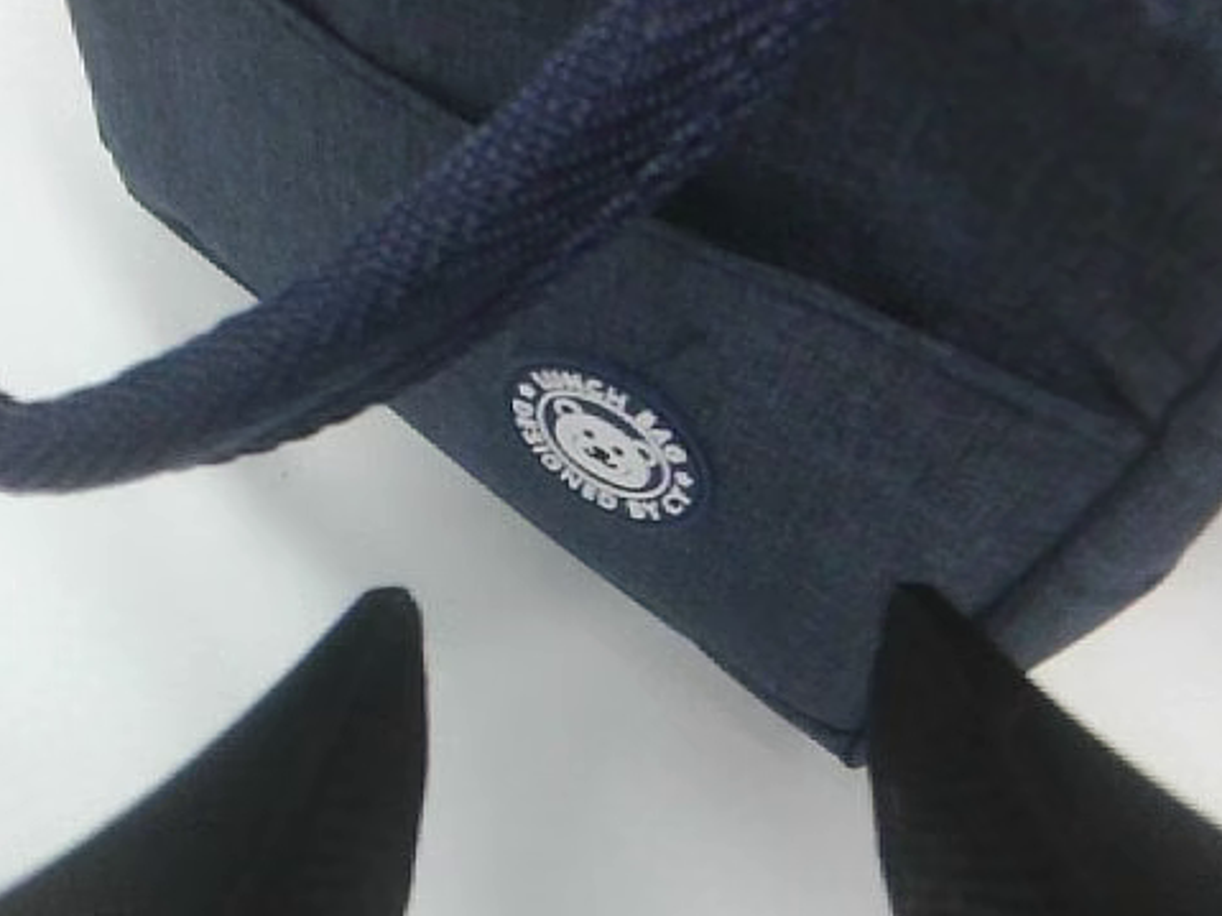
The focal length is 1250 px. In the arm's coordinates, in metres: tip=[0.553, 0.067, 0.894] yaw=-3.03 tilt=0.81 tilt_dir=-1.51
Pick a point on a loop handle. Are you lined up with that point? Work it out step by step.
Loop handle: at (445, 207)
Going straight down, the gripper lands at: (599, 803)
Error right in the image ≈ -0.020 m
Error up in the image ≈ 0.032 m
Image right, in the arm's axes = (cos(yaw), sin(yaw)) = (cos(-3.03), sin(-3.03)) = (-0.994, -0.111)
Image up, in the arm's axes = (-sin(yaw), cos(yaw)) = (0.111, -0.994)
Move = error right × image right + error up × image up = -0.020 × (-0.994, -0.111) + 0.032 × (0.111, -0.994) = (0.023, -0.030) m
New position = tip + move = (0.553, 0.067) + (0.023, -0.030) = (0.576, 0.037) m
Length of the move = √(0.023² + (-0.030)²) = 0.038 m
Lined up (within 0.02 m)? 0.038 ≥ 0.02, so no
